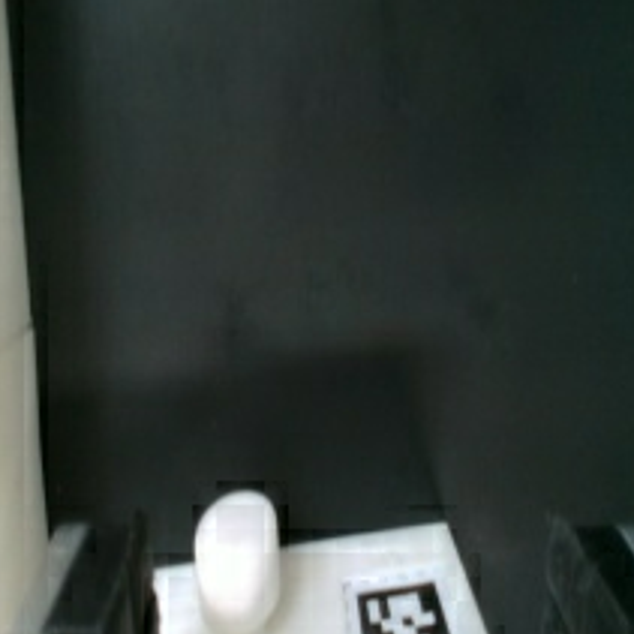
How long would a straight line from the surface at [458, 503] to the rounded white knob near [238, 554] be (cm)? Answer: 6.4 centimeters
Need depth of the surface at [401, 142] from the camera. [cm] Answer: 11.9 centimeters
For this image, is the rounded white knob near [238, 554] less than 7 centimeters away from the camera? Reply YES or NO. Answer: NO
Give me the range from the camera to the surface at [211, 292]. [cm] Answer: 12.3 centimeters
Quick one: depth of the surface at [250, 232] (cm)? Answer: 12.1 centimeters
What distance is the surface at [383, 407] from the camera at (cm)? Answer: 13.0 centimeters
